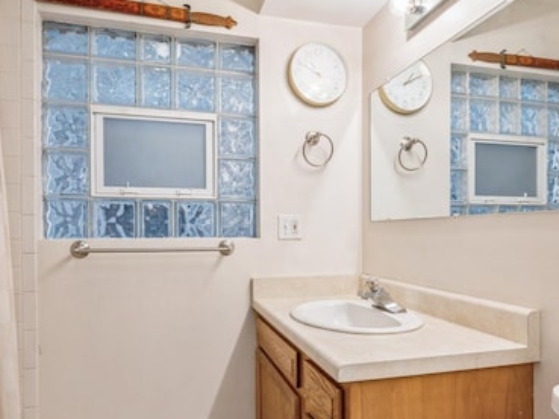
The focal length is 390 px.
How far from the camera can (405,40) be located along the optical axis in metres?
1.63

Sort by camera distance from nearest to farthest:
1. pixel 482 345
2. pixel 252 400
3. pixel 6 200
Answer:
pixel 482 345, pixel 6 200, pixel 252 400

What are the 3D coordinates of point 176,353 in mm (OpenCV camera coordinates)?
(-461, 642, 1653)

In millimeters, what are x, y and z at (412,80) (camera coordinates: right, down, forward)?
(515, -497, 1570)

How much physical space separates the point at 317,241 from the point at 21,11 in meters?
1.57

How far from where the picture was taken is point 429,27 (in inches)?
58.5

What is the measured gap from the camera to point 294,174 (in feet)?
6.04

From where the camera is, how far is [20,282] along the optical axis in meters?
1.48

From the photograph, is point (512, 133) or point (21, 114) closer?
point (512, 133)

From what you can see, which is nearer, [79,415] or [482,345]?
[482,345]

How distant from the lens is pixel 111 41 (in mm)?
1737

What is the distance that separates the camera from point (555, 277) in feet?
3.34

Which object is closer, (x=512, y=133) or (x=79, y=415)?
(x=512, y=133)

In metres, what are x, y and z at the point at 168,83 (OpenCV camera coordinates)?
(-0.52, -0.57, 1.79)

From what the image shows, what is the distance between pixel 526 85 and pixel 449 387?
33.2 inches

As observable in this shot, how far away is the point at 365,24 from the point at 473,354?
157 centimetres

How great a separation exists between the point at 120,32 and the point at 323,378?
5.50 ft

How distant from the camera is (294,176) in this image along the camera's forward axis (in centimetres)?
184

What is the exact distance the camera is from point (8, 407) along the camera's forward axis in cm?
132

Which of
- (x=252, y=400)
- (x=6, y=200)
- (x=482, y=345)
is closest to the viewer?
(x=482, y=345)

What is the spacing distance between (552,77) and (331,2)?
102 cm

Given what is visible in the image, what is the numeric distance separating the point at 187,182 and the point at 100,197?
0.38m

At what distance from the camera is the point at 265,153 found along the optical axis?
180 centimetres
